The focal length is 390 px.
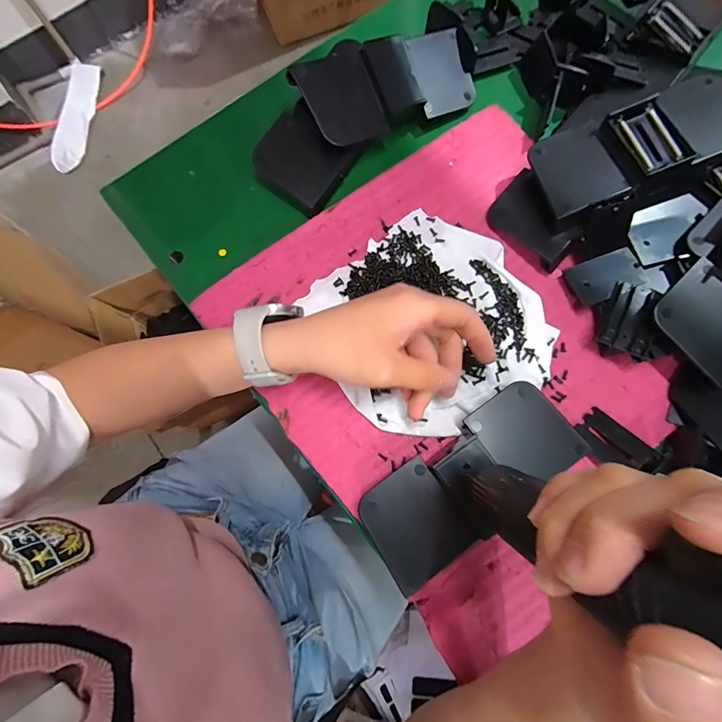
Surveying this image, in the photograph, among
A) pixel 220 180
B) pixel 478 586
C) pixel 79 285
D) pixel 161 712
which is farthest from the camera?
pixel 79 285

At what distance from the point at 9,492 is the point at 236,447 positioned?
312 millimetres

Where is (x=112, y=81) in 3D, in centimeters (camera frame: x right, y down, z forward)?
(-82.5, -92.5, 130.2)

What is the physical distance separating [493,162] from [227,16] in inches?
60.49

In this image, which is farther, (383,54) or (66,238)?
(66,238)

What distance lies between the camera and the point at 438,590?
10.92 inches

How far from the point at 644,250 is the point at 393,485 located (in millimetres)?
273

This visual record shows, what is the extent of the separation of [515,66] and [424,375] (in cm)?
34.1

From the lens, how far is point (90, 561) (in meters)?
0.228

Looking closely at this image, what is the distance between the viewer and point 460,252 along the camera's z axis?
0.331 meters

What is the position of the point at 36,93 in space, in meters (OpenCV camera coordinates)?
(-1.095, -0.901, 1.324)

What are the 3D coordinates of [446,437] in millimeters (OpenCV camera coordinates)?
(66, 59, 302)

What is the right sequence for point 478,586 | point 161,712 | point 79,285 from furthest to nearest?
point 79,285
point 478,586
point 161,712

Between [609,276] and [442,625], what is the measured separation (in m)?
0.287

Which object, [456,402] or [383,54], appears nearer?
[456,402]

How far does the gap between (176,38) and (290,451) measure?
1.543 m

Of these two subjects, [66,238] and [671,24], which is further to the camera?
[66,238]

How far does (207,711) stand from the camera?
213mm

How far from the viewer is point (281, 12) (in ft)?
4.423

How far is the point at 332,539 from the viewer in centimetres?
52.5

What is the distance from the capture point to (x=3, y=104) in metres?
1.158

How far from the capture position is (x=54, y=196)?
4.262 feet

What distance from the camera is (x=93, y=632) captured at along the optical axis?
199 millimetres
